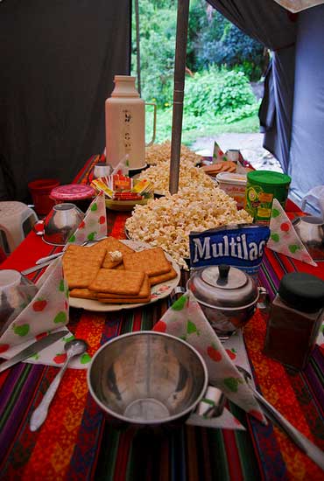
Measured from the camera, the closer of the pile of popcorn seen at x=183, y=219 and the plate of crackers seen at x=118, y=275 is the plate of crackers.
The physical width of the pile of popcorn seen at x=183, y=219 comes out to 212 mm.
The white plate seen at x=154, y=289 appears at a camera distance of 785 mm.
